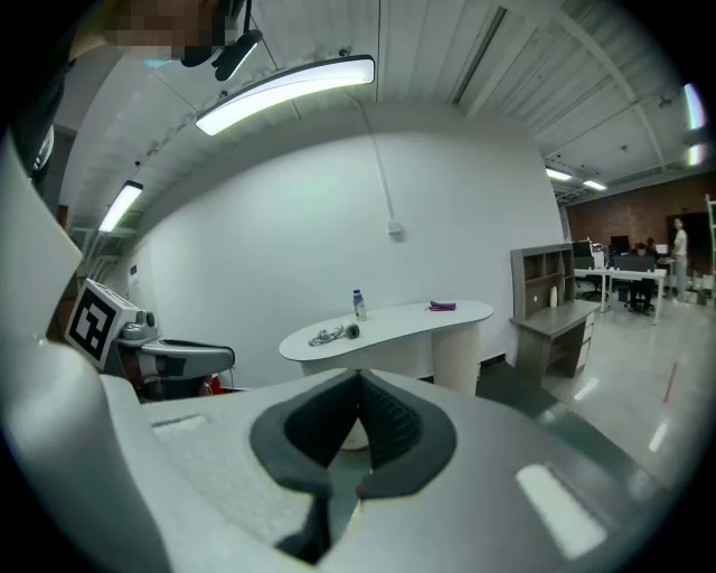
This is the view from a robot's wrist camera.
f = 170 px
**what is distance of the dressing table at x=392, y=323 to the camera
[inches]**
Approx. 34.8 in

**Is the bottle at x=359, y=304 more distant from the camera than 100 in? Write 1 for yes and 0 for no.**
0

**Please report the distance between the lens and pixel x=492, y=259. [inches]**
Approx. 46.8 in

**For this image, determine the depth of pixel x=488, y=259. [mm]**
Approx. 1190 mm

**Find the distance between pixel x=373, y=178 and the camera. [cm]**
Approx. 117.1 cm

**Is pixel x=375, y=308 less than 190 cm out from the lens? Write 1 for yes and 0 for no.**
1

